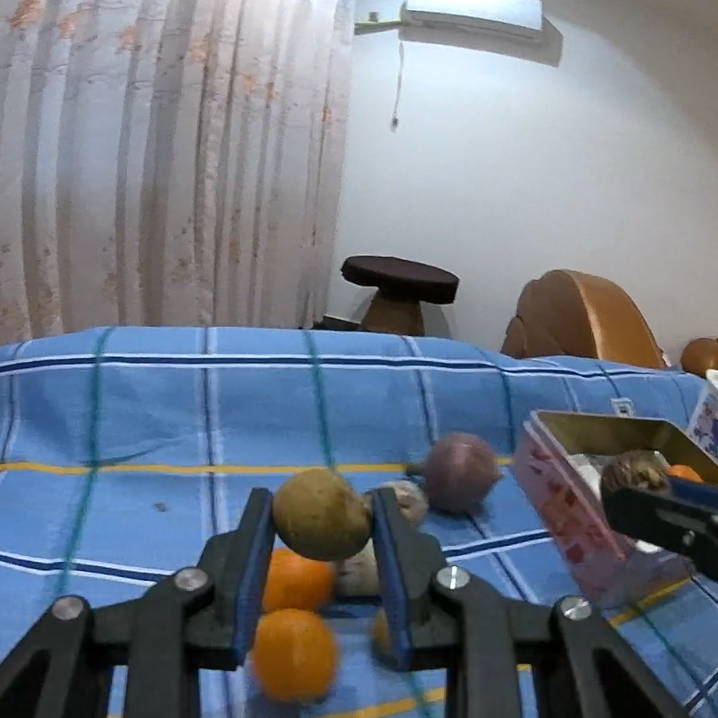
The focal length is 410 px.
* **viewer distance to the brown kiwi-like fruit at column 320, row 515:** 105 mm
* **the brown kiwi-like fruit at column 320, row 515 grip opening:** 28 mm
